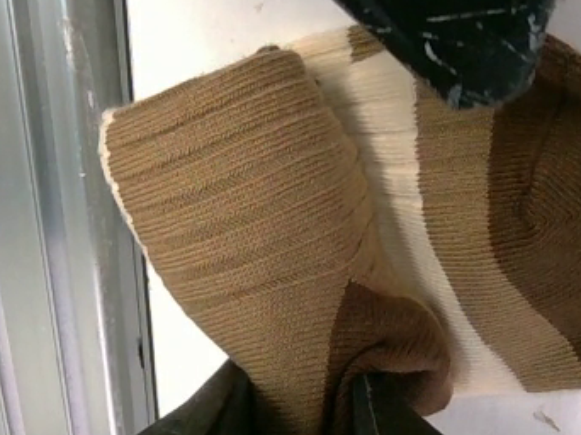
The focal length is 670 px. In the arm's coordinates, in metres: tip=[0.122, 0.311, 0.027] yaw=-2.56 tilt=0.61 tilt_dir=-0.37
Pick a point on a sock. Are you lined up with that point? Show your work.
Sock: at (236, 177)
Spot straight below the gripper: (339, 328)
Offset right in the image ≈ -0.003 m
Offset up in the image ≈ 0.046 m
Image right, in the arm's axes = (cos(yaw), sin(yaw)) = (cos(-2.56), sin(-2.56)) = (-0.836, -0.549)
Image up, in the arm's axes = (-sin(yaw), cos(yaw)) = (0.549, -0.836)
Move = offset right * image right + offset up * image up = -0.003 * (-0.836, -0.549) + 0.046 * (0.549, -0.836) = (0.028, -0.037) m
Goal = tip + move = (0.122, 0.311) + (0.028, -0.037) = (0.150, 0.274) m
Length of the move = sqrt(0.028^2 + (-0.037)^2) = 0.046 m
Lined up (within 0.02 m)? 0.046 >= 0.02, so no
